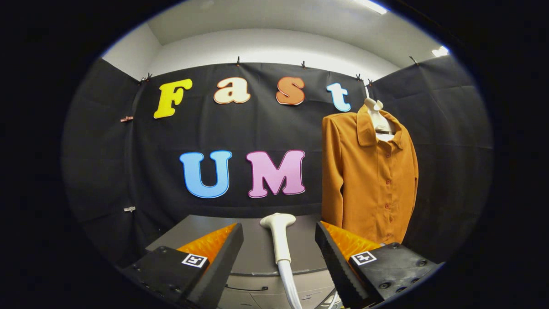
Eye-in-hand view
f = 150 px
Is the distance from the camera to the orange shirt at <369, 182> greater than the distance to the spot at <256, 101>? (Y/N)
N.

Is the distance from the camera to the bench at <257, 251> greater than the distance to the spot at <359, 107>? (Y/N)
N.

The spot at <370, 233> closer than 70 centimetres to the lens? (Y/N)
Y.

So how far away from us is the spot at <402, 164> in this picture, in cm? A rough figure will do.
About 39 centimetres from the camera.

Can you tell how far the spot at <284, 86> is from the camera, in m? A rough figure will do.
Its depth is about 0.96 metres.

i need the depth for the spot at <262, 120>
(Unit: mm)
The camera is 912 millimetres from the spot at <262, 120>.

